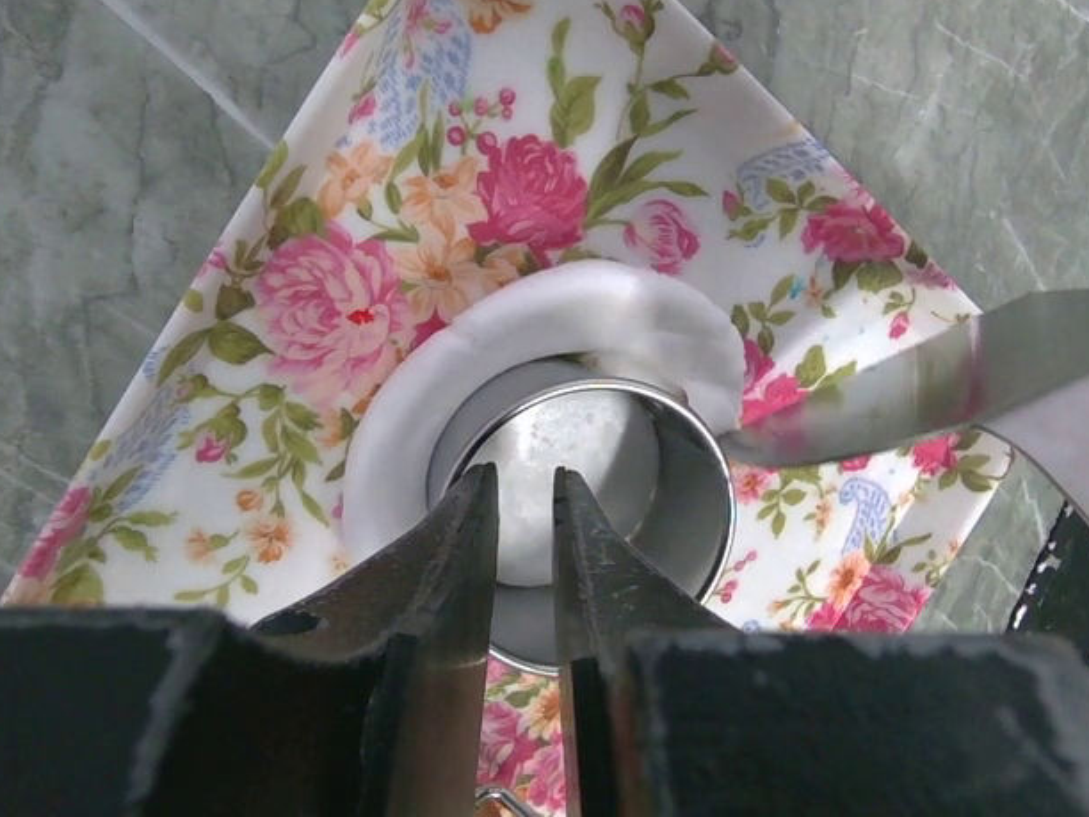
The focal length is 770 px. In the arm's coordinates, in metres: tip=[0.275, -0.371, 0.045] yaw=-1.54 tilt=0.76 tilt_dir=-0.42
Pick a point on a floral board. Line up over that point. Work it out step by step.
Floral board: pixel (534, 130)
Going straight down, the gripper lands at: (481, 443)
Gap right in the image: about 0.011 m
Gap up in the image: about 0.068 m
Image right, in the arm's axes = (cos(yaw), sin(yaw)) = (cos(-1.54), sin(-1.54)) = (0.031, -1.000)
Image up, in the arm's axes = (-sin(yaw), cos(yaw)) = (1.000, 0.031)
Move = gap right * image right + gap up * image up = 0.011 * (0.031, -1.000) + 0.068 * (1.000, 0.031) = (0.068, -0.009) m
Target = tip + move = (0.275, -0.371) + (0.068, -0.009) = (0.343, -0.380) m
Length of the move = sqrt(0.068^2 + (-0.009)^2) = 0.069 m
Lined up before moving (within 0.02 m)? 0.069 >= 0.02, so no
